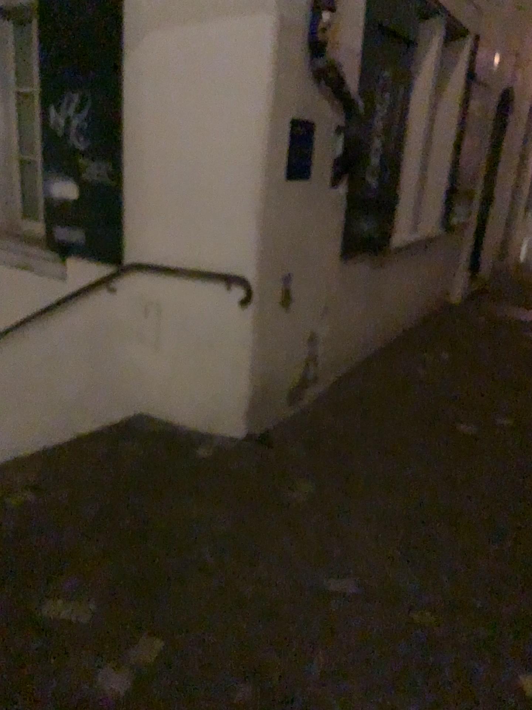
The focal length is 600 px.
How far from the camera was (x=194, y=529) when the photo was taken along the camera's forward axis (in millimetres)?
2398

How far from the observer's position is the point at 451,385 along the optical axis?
4301 mm

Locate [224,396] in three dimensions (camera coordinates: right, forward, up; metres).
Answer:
(-0.21, 3.12, -0.26)

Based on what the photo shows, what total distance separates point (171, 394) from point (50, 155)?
60.6 inches

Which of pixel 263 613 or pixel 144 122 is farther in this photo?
pixel 144 122

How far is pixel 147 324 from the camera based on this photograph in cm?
333

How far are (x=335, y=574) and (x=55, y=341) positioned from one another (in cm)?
247

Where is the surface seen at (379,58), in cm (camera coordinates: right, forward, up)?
(66, 344, 166)

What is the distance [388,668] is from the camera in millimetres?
1774

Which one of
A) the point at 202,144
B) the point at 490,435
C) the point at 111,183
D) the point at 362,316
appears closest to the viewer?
the point at 202,144

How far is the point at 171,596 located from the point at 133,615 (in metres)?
0.15

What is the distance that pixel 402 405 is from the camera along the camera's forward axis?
3844 millimetres

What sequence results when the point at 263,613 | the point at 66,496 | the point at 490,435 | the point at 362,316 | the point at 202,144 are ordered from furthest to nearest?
the point at 362,316 > the point at 490,435 > the point at 202,144 > the point at 66,496 > the point at 263,613

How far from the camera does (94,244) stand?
3363 millimetres

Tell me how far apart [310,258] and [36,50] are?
6.34ft

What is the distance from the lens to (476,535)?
8.25ft

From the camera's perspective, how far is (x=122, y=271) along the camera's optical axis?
3.37 m

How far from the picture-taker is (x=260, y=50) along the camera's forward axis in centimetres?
258

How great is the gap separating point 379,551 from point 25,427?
9.38 ft

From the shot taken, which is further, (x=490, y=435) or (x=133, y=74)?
(x=490, y=435)

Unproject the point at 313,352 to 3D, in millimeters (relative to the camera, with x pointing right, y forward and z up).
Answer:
(289, 3590, -30)

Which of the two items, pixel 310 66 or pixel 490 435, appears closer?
pixel 310 66

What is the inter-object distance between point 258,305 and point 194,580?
4.46 ft
